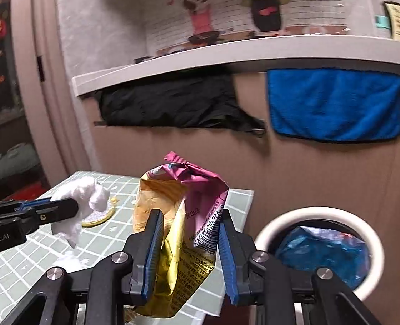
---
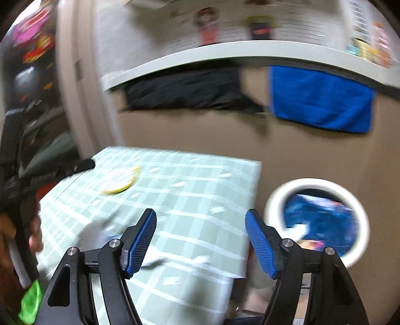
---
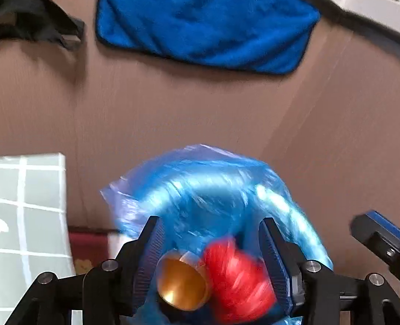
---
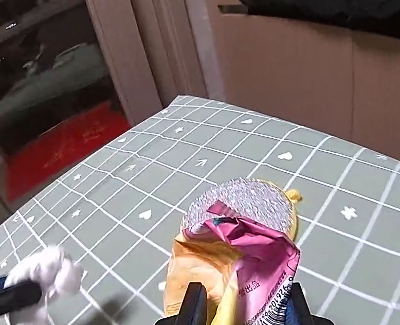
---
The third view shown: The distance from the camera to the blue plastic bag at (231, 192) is 262 mm.
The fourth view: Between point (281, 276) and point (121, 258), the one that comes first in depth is point (281, 276).
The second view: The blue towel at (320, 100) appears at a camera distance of 333 mm.
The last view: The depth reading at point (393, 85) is 460 mm.
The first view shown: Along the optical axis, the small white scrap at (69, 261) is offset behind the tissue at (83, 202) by 157 mm.
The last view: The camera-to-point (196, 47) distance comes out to 912 mm.
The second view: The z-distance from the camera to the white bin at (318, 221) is 288 mm.
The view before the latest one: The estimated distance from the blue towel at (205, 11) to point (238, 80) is 141 mm.
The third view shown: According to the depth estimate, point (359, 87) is 292 mm from the camera.
